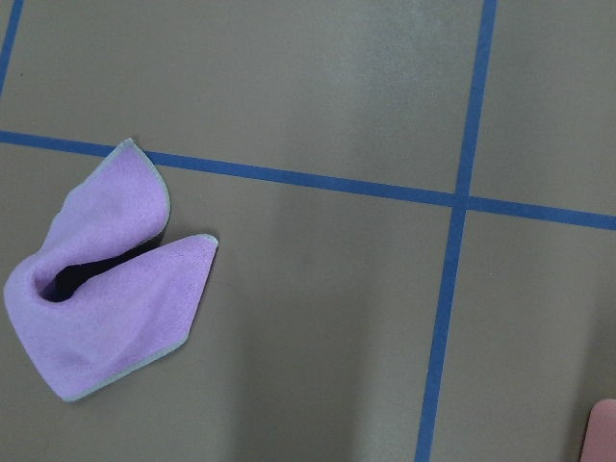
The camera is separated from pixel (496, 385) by 0.307m.
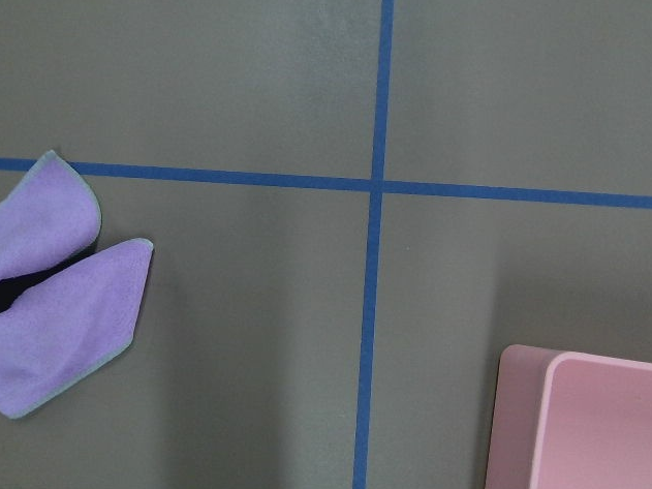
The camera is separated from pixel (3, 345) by 0.313m.
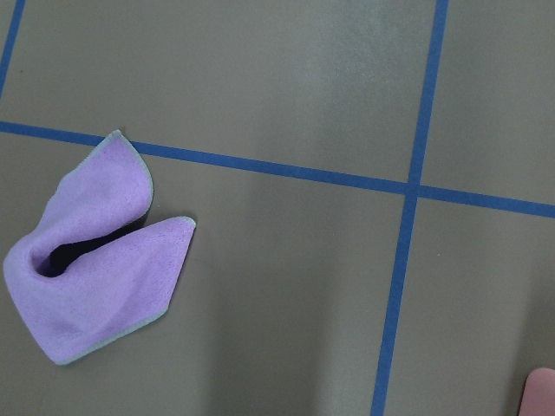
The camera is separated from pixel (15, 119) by 0.381m.
